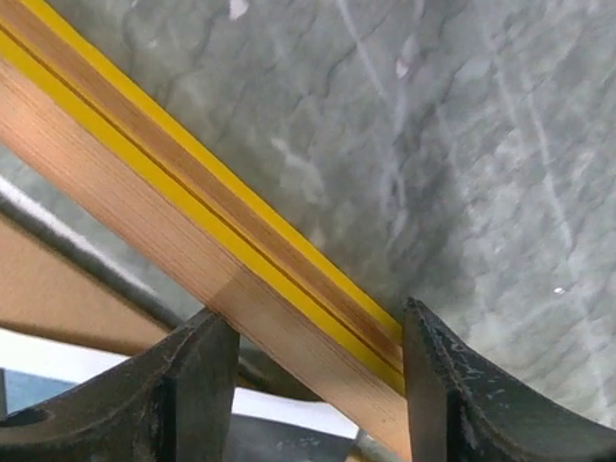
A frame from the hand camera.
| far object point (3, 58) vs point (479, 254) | Point (479, 254). |
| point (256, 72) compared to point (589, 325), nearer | Point (256, 72). |
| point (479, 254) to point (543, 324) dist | 2.8 cm. |
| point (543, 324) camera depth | 14.9 cm. |
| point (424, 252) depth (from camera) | 14.2 cm. |
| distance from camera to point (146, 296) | 15.4 cm. |
